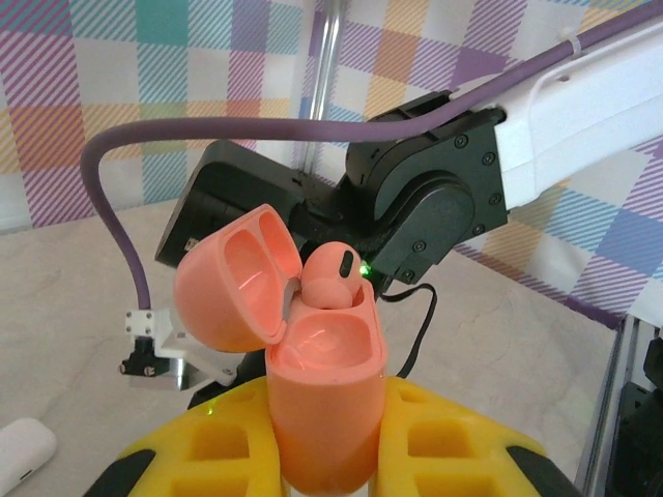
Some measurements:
The estimated depth of the surface at (103, 297) from the camera is 48.5 cm.
The actual distance between the surface at (575, 147) and the surface at (485, 180) is close to 5.0 cm.
The image puts the surface at (575, 147) at a depth of 19.6 cm.
The distance from the camera to the surface at (419, 405) is 7.4 cm.
Relative to the camera, the surface at (422, 419) sits at a depth of 6.9 cm.
